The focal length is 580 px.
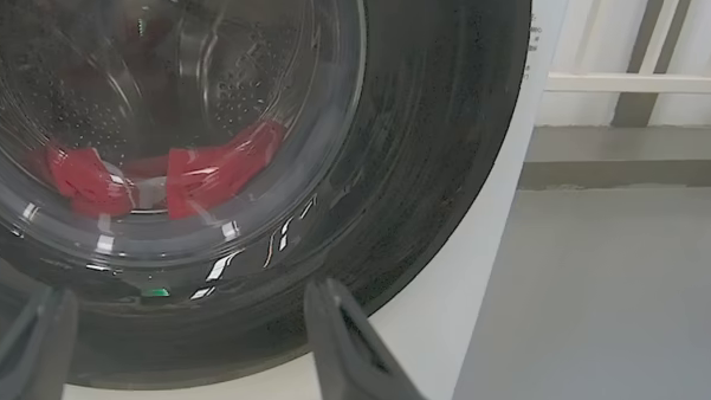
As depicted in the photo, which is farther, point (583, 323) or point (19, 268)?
point (583, 323)

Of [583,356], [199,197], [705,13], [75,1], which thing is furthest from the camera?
[705,13]

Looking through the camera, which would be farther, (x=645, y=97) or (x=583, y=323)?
(x=645, y=97)

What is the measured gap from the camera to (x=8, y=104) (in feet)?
1.210

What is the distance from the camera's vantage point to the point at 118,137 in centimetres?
42.2

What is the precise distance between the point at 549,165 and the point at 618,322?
1.570 feet

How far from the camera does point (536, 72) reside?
43.8cm

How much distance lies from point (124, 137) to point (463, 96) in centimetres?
24.4

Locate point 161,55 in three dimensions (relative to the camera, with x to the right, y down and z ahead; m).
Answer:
(-0.135, -0.104, 0.393)

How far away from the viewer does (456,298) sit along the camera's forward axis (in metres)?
0.523

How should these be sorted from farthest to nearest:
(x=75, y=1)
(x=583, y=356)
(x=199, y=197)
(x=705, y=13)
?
(x=705, y=13) → (x=583, y=356) → (x=199, y=197) → (x=75, y=1)

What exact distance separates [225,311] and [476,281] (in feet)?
0.716

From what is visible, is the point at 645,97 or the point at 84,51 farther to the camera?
the point at 645,97

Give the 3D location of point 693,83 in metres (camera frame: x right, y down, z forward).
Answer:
(0.690, -0.244, 1.390)

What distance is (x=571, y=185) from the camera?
141.0 centimetres

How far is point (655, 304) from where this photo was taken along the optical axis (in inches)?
40.47

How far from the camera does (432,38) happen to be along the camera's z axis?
14.20 inches

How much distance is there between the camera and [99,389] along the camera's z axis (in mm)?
414

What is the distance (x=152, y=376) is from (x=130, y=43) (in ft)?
0.802

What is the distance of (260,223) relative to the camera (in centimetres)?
44.3

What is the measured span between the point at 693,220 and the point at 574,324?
1.694 ft

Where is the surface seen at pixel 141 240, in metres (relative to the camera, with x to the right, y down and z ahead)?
(-0.163, 0.032, 0.426)

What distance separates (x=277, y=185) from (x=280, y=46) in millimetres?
104
